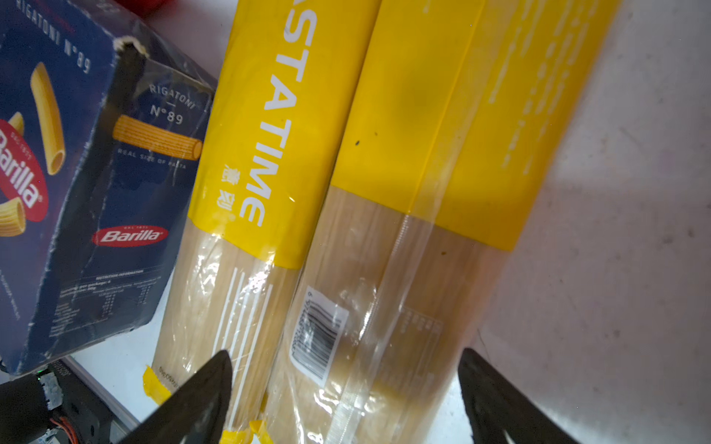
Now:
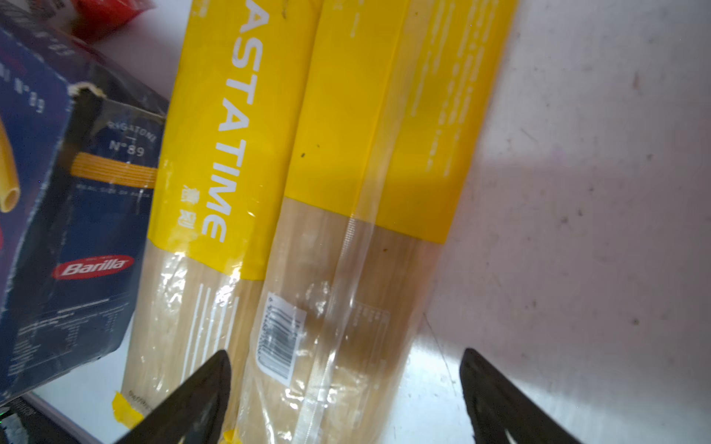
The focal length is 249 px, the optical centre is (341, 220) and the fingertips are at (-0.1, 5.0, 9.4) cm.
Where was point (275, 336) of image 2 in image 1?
[313, 333]
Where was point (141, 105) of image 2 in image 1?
[182, 69]
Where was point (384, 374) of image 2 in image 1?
[430, 388]
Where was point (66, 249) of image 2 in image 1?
[106, 215]
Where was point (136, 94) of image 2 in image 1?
[178, 59]
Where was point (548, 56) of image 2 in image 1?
[667, 41]
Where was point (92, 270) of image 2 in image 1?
[128, 239]
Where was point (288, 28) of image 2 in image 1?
[346, 2]
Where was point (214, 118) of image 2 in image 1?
[260, 95]
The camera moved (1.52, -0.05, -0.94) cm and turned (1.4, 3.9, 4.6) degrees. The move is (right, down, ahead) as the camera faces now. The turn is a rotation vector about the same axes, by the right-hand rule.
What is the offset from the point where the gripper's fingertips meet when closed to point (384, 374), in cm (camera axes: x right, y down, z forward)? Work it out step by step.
In image 1: (430, 388)
Lens distortion: small
With the camera's turn undone = (430, 388) rotated by (-1.4, -3.9, -4.6) degrees = (426, 386)
Disparity in x = 426 - 384 = 42 px
Pixels from centre = 426 - 341 = 85 px
Depth = (focal length · move right - pixels from centre · move ahead) / disparity = (249 · 1.52 - 85 · (-0.94)) / 42 = (378.48 - (-79.9)) / 42 = 458.38 / 42 = 10.9 cm
Right of the camera ≈ 1.9 cm
Down from the camera ≈ 6.3 cm
From the fingertips = (right, down, depth) - fingertips = (1.9, 6.3, 10.9) - (-0.1, 5.0, 9.4) = (2.0, 1.3, 1.5) cm
Would closing now pinch that exact spot? maybe
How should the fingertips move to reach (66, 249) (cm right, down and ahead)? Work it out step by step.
In image 1: (106, 215)
Lens distortion: small
With the camera's turn undone = (106, 215) rotated by (-1.4, -3.9, -4.6) degrees = (72, 242)
Disparity in y = 242 - 249 = -7 px, too small to triangulate
Depth by eye ≈ 13.5 cm
Right of the camera = (x - centre x) · depth / focal length = (66 - 341) · 13.5 / 249 = -14.9 cm
Down from the camera = (y - centre y) · depth / focal length = (249 - 220) · 13.5 / 249 = 1.6 cm
From the fingertips = (right, down, depth) - fingertips = (-14.9, 1.6, 13.5) - (-0.1, 5.0, 9.4) = (-14.8, -3.4, 4.1) cm
Would closing now pinch that exact spot? no
